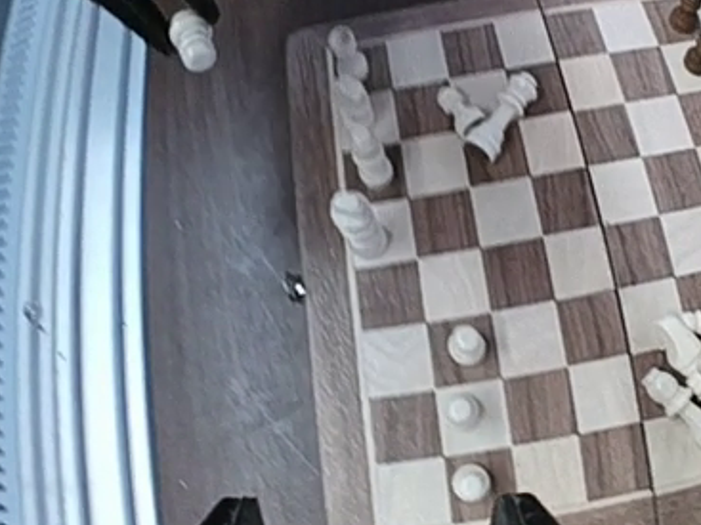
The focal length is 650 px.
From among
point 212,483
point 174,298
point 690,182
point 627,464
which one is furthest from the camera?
point 174,298

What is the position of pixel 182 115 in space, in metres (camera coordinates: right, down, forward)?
(-0.102, -0.087, 0.376)

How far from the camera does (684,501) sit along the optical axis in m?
0.25

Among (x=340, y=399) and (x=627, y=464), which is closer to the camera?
(x=627, y=464)

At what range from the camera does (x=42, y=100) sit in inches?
15.75

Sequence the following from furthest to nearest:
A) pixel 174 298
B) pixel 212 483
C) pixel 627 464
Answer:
pixel 174 298 > pixel 212 483 > pixel 627 464

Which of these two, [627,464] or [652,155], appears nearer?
[627,464]

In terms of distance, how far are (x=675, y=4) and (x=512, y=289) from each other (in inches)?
7.35

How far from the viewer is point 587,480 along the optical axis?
0.26m

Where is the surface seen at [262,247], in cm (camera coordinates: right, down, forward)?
(-4.7, -0.8, 34.3)

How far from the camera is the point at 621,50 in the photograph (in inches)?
12.04

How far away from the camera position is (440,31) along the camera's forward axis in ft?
1.08

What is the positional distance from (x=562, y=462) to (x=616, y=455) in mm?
24

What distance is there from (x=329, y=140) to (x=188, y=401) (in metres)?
0.15

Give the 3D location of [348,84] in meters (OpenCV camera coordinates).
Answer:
(-0.001, -0.083, 0.295)

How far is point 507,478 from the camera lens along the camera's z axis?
0.872ft

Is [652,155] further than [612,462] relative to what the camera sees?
Yes

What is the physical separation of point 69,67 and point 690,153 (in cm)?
38.9

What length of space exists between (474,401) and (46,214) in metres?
0.28

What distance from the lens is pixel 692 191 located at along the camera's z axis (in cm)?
28.0

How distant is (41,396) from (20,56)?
0.25 meters

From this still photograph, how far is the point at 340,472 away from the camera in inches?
11.06

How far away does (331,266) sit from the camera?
30.8 cm
